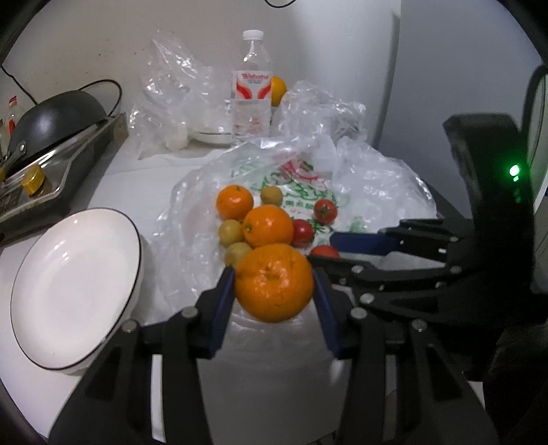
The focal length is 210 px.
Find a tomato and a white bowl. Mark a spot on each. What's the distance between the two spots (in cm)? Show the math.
Tomato: pixel (326, 212), depth: about 22.1 cm
White bowl: pixel (98, 289), depth: about 12.9 cm
Difference across the image: about 22.1 cm
Depth difference = 22.1 - 12.9 = 9.2 cm
Total distance = sqrt(difference across the image^2 + depth difference^2) = sqrt(22.1^2 + 9.2^2) = 23.9 cm
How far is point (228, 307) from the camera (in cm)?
9.2
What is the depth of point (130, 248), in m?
0.153
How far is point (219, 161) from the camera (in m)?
0.243
